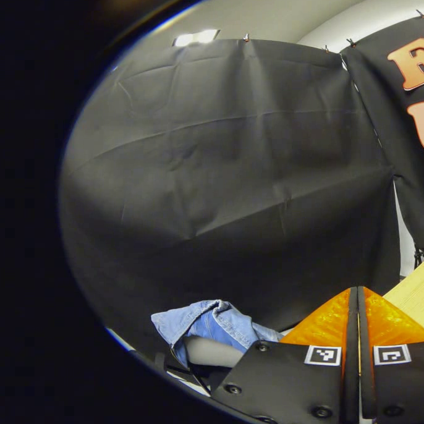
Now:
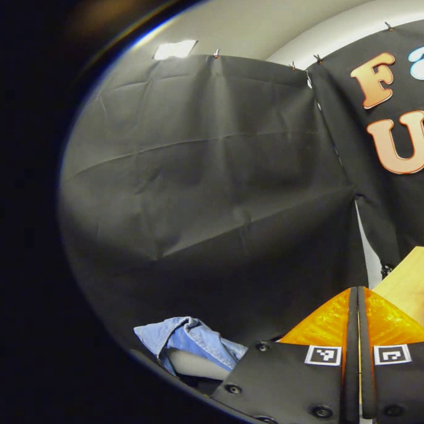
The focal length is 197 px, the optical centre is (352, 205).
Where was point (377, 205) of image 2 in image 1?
[415, 187]
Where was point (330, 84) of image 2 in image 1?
[366, 66]
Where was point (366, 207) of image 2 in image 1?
[404, 188]
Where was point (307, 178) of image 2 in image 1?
[348, 158]
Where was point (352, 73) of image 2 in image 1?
[389, 56]
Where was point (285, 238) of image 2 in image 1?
[325, 217]
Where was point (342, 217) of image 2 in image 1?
[381, 197]
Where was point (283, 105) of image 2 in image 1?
[321, 85]
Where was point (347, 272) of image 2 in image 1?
[380, 257]
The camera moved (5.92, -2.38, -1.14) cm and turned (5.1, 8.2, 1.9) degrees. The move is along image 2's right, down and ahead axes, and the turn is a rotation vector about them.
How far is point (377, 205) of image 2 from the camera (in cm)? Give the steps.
Match in image 1: (415, 187)
Lens distortion: small
Corrected for the turn = (415, 187) rotated by (-5.1, -8.2, -1.9) degrees = (385, 203)
Parallax in x = 385 - 377 = 8 px, too small to triangulate
Estimated depth: about 118.4 cm
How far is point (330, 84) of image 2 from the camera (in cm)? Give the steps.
Match in image 1: (366, 66)
Lens distortion: too large to triangulate
Estimated depth: about 106.0 cm
